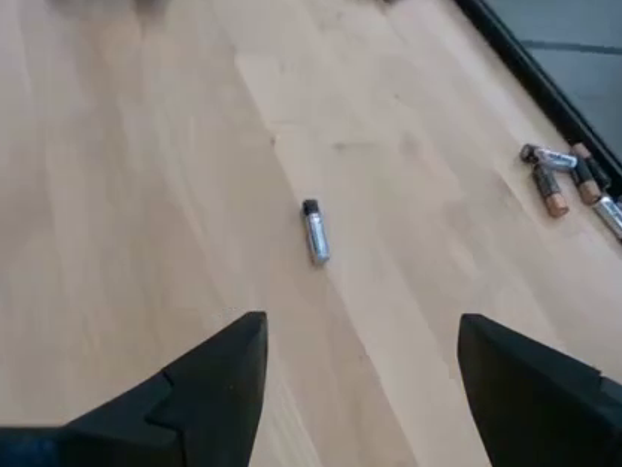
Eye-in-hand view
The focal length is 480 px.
Question: gripper has to go left to reach the silvery battery at (x=534, y=154)? Answer yes or no.
Answer: No

Question: What's the forward offset of the silvery battery at (x=534, y=154) from the fingertips along the tool axis? Use a full sentence.
Answer: Projected onto the approach axis, the distance from the fingertips to the silvery battery at (x=534, y=154) comes to 32.2 cm.

